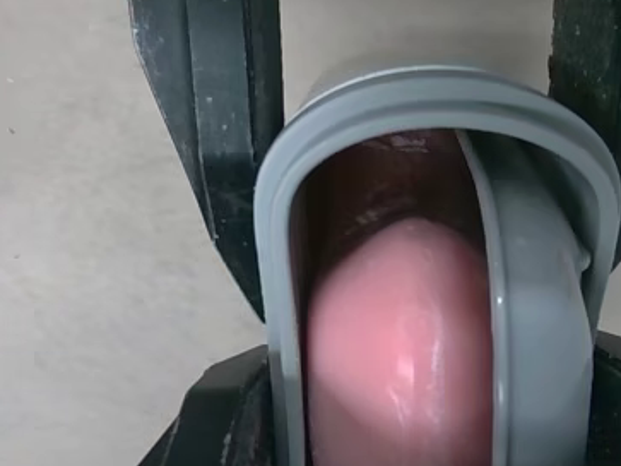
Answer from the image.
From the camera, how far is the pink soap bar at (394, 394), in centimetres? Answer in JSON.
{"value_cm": 6.4}

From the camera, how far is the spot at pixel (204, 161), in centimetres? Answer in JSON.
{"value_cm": 7.7}

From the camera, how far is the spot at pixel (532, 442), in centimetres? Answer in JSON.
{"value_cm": 6.6}

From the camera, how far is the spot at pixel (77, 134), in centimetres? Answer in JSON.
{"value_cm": 16.5}

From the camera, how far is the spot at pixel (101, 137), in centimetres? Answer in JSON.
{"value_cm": 16.5}

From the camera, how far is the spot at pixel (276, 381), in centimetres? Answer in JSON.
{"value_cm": 7.6}

